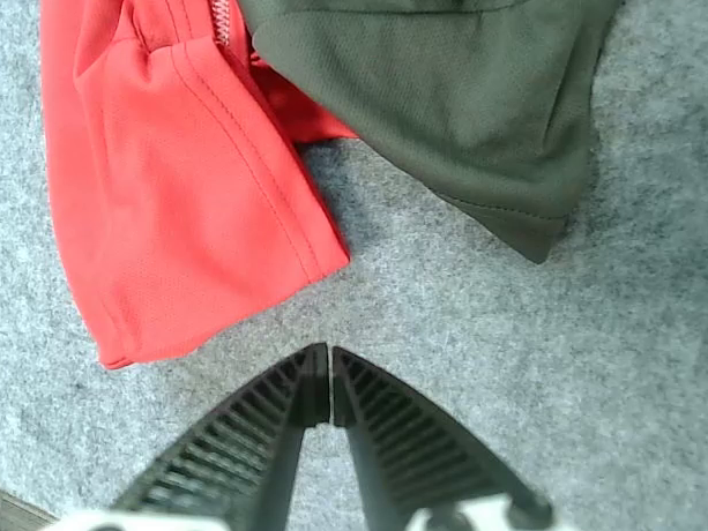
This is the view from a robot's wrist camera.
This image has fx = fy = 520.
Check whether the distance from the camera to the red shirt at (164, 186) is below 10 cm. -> no
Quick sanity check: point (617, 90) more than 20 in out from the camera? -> no
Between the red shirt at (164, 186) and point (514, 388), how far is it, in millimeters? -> approx. 151 mm
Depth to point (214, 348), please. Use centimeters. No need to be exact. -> approx. 24 cm
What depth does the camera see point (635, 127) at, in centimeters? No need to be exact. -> approx. 18 cm
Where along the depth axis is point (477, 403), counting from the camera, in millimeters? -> approx. 201 mm
